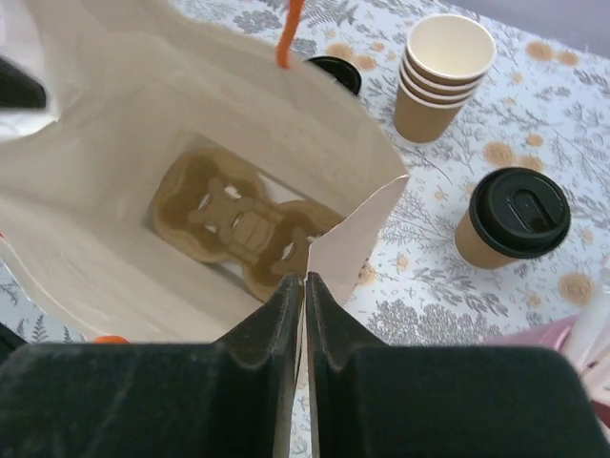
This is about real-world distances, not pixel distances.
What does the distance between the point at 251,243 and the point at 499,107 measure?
1.338 ft

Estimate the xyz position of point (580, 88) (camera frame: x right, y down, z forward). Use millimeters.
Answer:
(381, -200, 512)

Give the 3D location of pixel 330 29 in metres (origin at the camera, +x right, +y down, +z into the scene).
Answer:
(0.037, -0.307, 0.559)

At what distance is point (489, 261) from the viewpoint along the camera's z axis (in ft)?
1.226

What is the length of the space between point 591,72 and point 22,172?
26.41 inches

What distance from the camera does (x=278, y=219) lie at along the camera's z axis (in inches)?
11.52

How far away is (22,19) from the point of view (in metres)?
0.180

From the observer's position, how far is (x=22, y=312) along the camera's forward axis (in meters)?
0.400

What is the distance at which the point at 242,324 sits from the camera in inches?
3.64

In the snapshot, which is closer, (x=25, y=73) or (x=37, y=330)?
(x=25, y=73)

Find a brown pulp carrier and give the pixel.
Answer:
(239,224)

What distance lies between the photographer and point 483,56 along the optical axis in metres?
0.365

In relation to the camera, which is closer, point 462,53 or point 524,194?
point 524,194

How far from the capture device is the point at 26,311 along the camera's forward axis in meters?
0.400

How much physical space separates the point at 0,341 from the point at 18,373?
474 millimetres

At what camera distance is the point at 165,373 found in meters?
0.033

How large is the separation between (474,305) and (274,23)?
48.6 cm

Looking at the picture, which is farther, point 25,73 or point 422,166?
point 422,166
